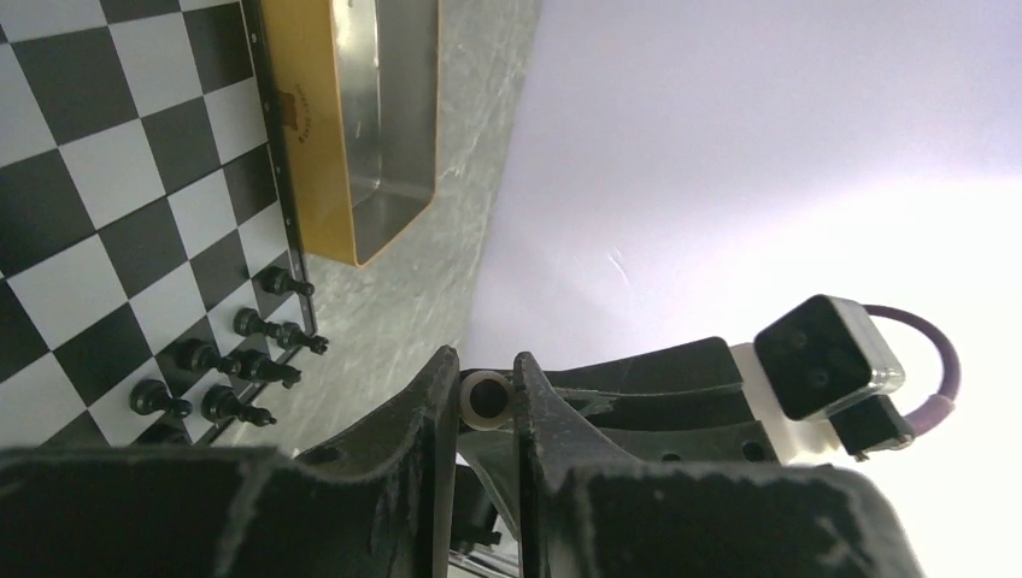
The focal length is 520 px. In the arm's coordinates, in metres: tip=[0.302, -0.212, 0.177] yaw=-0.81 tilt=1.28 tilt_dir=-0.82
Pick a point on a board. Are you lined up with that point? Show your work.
Board: pixel (147, 201)
Where the gripper would land if lowered straight down: (65, 237)
Offset right in the picture ≈ 0.031 m
Offset up in the picture ≈ -0.011 m, ignoring height (the point only appears above the landing spot because of the viewpoint)
Picture right, in the arm's axes = (cos(yaw), sin(yaw)) = (cos(-0.81), sin(-0.81)) = (0.689, -0.724)
Picture up, in the arm's axes = (-sin(yaw), cos(yaw)) = (0.724, 0.689)
Move = offset right · picture right + offset up · picture up = 0.031 · (0.689, -0.724) + (-0.011) · (0.724, 0.689) = (0.013, -0.030) m
Goal = tip + move = (0.302, -0.212) + (0.013, -0.030) = (0.315, -0.242) m
Length of the move = √(0.013² + (-0.030)²) = 0.033 m
Lined up (within 0.02 m)? 0.033 ≥ 0.02, so no
